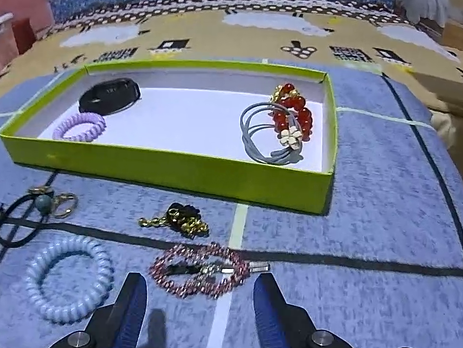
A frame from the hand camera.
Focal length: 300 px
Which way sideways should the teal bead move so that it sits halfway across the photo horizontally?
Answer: right
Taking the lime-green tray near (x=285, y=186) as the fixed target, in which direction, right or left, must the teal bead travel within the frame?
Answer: right
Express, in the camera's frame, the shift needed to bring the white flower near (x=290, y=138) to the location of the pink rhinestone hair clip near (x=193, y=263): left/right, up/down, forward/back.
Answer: 6.6cm to the left / 7.7cm down / 3.9cm back
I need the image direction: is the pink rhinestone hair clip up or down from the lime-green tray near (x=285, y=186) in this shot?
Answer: down
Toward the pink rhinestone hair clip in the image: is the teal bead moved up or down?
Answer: down
